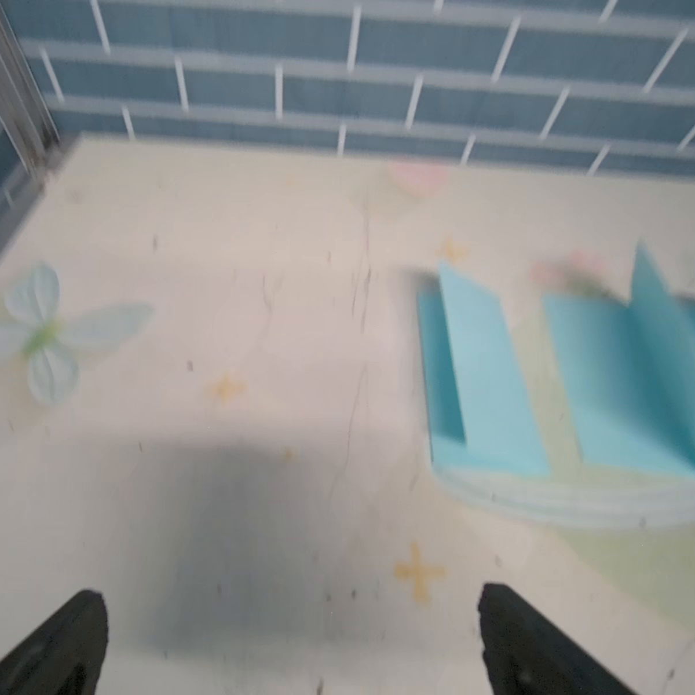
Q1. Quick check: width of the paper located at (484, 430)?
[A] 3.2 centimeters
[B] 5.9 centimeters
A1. [B] 5.9 centimeters

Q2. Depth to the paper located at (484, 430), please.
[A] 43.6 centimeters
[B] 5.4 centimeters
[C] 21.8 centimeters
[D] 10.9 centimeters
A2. [C] 21.8 centimeters

